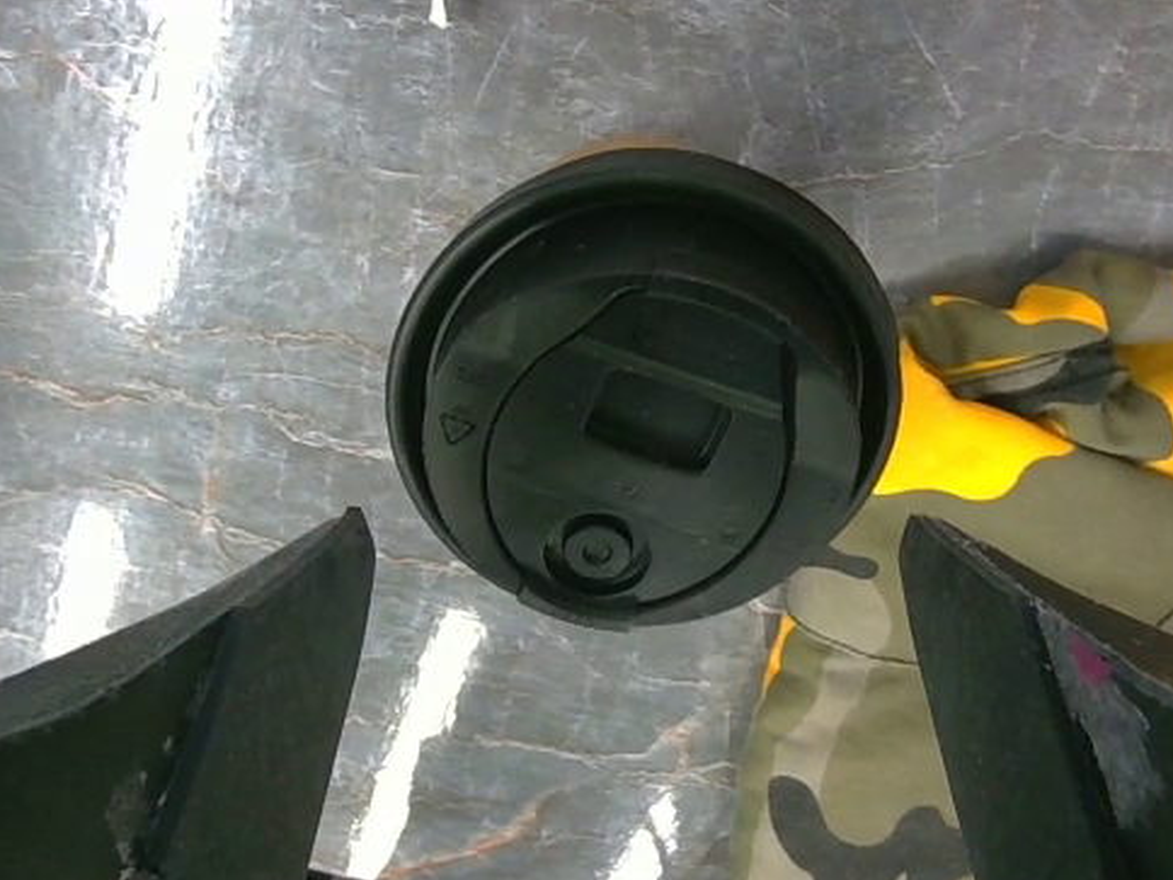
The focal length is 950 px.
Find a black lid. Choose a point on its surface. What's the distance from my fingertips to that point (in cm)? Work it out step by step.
Where the fingertips would meet: pixel (635, 537), depth ≈ 14.9 cm
Black lid: pixel (643, 372), depth ≈ 14.5 cm
Forward = object depth - fingertip depth = 14.5 - 14.9 = -0.4 cm
Right of the fingertips ≈ 0.1 cm
Down from the fingertips ≈ -2.6 cm
Total distance = sqrt(forward^2 + right^2 + down^2) = sqrt((-0.4)^2 + 0.1^2 + (-2.6)^2) = 2.6 cm
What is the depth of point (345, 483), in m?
0.276
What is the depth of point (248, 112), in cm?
22.9
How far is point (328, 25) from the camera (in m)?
0.221
